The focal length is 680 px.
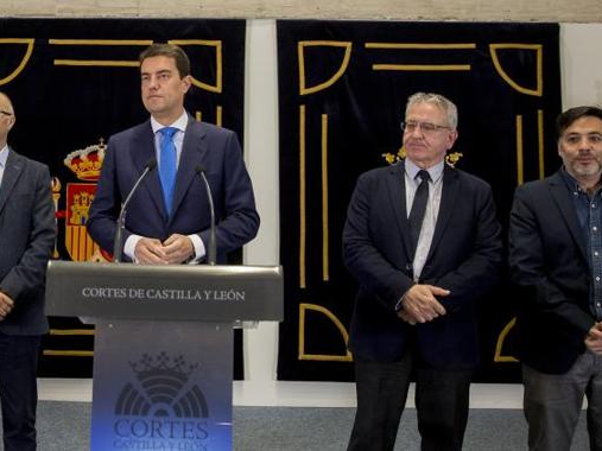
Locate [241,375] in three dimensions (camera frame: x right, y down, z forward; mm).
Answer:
(-363, 918, 4148)

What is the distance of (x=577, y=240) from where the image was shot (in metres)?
2.29

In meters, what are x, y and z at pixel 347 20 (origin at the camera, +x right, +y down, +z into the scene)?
(0.29, -1.27, 4.21)

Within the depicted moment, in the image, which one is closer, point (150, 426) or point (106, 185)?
point (150, 426)

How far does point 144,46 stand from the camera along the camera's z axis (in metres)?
4.19

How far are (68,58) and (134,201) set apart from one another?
2.30m

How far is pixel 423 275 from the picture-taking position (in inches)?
91.5

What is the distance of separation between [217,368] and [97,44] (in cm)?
308

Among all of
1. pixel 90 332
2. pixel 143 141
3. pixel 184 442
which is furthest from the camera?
pixel 90 332

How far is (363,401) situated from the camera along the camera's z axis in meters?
2.34

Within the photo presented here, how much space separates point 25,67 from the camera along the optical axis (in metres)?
4.15

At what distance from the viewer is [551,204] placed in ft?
7.71

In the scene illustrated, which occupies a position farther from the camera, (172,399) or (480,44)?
(480,44)

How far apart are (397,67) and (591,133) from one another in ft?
6.53

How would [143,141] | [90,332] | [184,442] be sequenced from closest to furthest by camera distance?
[184,442], [143,141], [90,332]

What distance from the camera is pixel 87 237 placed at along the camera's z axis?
412cm

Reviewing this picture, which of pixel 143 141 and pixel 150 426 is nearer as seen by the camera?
pixel 150 426

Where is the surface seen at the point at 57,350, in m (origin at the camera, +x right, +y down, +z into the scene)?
(-1.48, 0.76, 4.10)

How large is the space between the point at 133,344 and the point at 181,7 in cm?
307

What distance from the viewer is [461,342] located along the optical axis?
7.55ft

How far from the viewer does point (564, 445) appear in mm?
2319

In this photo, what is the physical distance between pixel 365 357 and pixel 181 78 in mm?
1137

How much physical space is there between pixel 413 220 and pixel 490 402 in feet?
7.42
